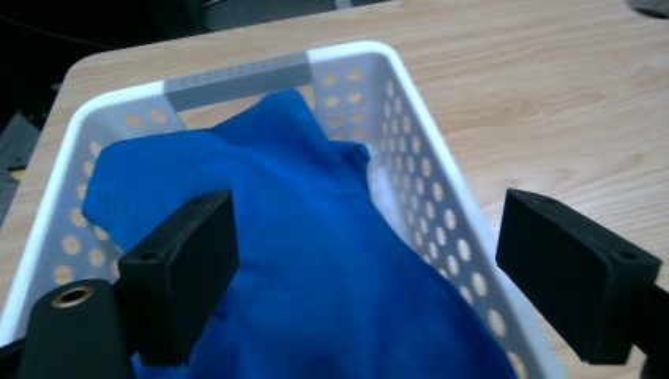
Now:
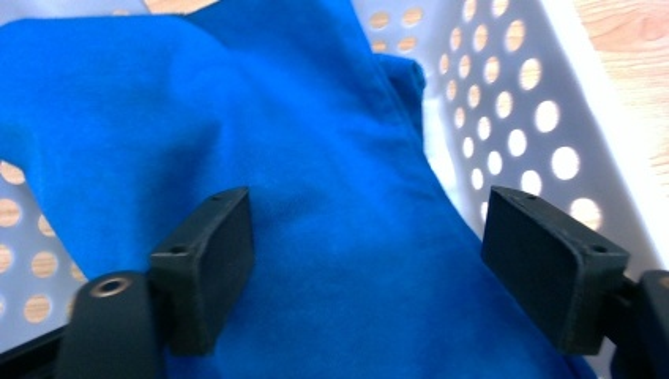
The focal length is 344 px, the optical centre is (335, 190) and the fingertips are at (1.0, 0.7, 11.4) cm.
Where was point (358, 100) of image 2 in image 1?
[322, 170]
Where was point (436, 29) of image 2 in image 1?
[373, 122]
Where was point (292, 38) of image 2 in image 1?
[276, 136]
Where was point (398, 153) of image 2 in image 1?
[354, 204]
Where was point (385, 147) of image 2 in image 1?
[344, 200]
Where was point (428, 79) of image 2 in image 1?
[374, 155]
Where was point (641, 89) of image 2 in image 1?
[528, 148]
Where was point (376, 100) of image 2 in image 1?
[334, 169]
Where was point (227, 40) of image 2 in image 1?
[235, 141]
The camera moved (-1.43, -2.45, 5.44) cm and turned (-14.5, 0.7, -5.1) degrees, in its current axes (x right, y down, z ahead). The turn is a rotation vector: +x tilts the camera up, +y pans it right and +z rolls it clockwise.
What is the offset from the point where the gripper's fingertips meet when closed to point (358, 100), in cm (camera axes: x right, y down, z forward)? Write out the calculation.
Same point in image 1: (322, 170)
Lens distortion: small
Corrected for the turn = (322, 170) rotated by (14.5, -0.7, 5.1) degrees = (323, 78)
Disparity in x = 323 − 358 = -35 px
Pixels from centre = 323 − 335 = -12 px
Depth = (focal length × move right − pixels from centre × move ahead) ÷ disparity = (344 × (-1.43) − (-12) × 5.44) ÷ (-35) = (-491.92 − (-65.28)) ÷ (-35) = -426.64 ÷ (-35) = 12.2 cm
Right of the camera = (x − centre x) × depth ÷ focal length = (358 − 335) × 12.2 ÷ 344 = 0.8 cm
Down from the camera = (y − centre y) × depth ÷ focal length = (100 − 190) × 12.2 ÷ 344 = -3.2 cm
Offset = (right, down, depth) − fingertips = (0.8, -3.2, 12.2) − (1.0, 0.7, 11.4) = (-0.2, -3.9, 0.8) cm
Between the fingers? no
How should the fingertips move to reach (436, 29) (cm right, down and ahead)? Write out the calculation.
Same point in image 1: (373, 122)
Lens distortion: small
Corrected for the turn = (373, 122) rotated by (14.5, -0.7, 5.1) degrees = (382, 29)
Disparity in x = 382 − 436 = -54 px
Pixels from centre = 382 − 335 = 47 px
Depth = (focal length × move right − pixels from centre × move ahead) ÷ disparity = (344 × (-1.43) − 47 × 5.44) ÷ (-54) = (-491.92 − 255.68) ÷ (-54) = -747.6 ÷ (-54) = 13.8 cm
Right of the camera = (x − centre x) × depth ÷ focal length = (436 − 335) × 13.8 ÷ 344 = 4.1 cm
Down from the camera = (y − centre y) × depth ÷ focal length = (29 − 190) × 13.8 ÷ 344 = -6.5 cm
Offset = (right, down, depth) − fingertips = (4.1, -6.5, 13.8) − (1.0, 0.7, 11.4) = (3.1, -7.2, 2.4) cm
Between the fingers? no
